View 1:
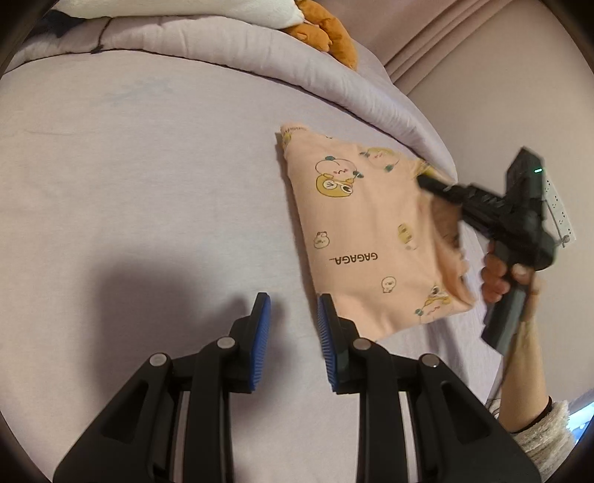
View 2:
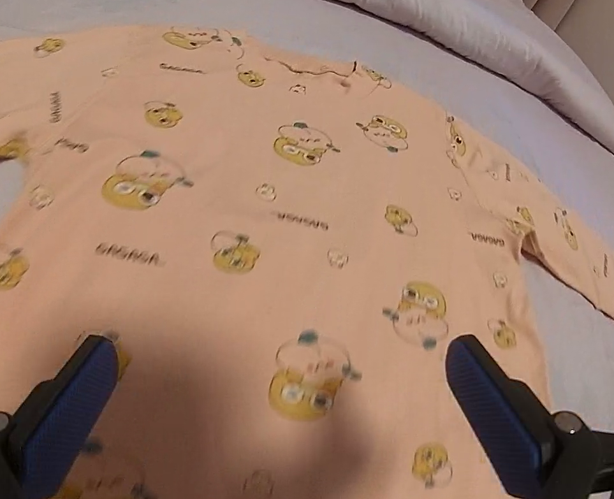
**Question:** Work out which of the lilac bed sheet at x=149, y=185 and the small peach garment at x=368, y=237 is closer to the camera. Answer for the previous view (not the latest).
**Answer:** Looks like the lilac bed sheet.

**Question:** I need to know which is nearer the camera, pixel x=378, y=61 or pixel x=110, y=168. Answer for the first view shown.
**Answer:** The nearer one is pixel x=110, y=168.

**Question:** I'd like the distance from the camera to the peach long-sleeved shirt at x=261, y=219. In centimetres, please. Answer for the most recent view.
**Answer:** 20.4 cm.

